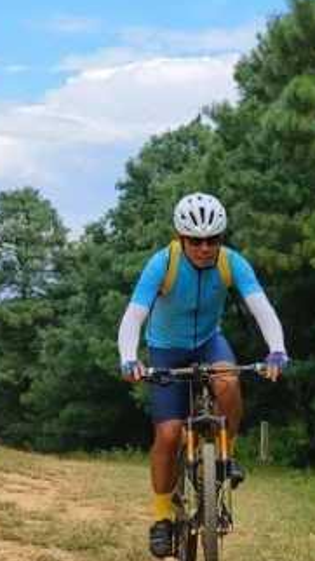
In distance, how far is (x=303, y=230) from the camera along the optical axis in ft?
64.4

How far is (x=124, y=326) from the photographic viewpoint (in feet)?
23.1

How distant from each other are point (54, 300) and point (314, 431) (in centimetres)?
2175

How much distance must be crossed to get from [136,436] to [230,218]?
55.0 ft

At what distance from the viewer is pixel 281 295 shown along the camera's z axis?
1039 inches

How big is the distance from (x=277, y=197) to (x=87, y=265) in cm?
1626

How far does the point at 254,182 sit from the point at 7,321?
24114mm

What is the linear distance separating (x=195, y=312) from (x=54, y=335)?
33.6m

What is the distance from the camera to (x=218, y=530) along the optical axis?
22.1 ft

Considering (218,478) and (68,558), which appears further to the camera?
(68,558)

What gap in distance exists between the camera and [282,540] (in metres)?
9.34

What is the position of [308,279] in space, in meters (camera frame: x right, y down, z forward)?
(3.63, -0.02, 25.51)

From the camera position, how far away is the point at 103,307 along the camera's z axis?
118 ft

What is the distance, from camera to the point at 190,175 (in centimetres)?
2927

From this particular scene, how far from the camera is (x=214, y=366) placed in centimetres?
690

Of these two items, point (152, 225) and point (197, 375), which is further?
point (152, 225)

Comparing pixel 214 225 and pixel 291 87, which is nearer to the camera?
pixel 214 225

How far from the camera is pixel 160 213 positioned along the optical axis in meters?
32.2

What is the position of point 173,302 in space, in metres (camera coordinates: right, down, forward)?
(0.10, 0.14, 7.09)

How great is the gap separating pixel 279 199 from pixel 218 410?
18195 millimetres

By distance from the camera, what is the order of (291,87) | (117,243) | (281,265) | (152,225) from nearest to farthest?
(291,87)
(281,265)
(152,225)
(117,243)

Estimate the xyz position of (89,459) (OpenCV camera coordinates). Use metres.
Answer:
(-2.00, 5.27, 31.53)

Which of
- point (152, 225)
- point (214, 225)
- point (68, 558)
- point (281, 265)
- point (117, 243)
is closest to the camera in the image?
point (214, 225)
